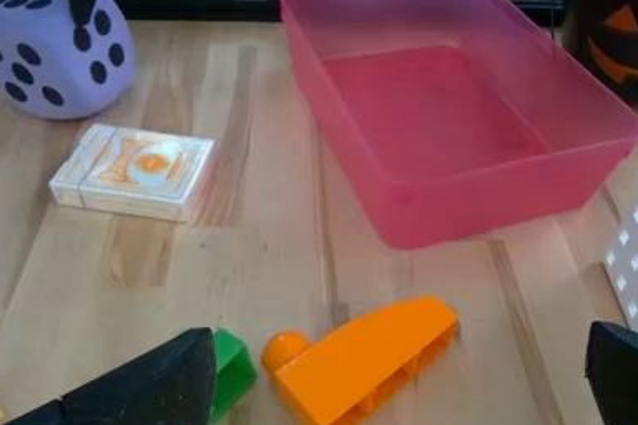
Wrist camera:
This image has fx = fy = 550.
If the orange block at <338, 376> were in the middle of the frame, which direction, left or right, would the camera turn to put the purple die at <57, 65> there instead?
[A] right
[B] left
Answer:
[B] left
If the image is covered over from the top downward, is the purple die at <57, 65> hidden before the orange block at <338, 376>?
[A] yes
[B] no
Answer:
[A] yes
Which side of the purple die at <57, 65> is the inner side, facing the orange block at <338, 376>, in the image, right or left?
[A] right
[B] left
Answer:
[A] right
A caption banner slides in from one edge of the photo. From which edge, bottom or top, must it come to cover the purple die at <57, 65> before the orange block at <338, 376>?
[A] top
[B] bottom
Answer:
[A] top
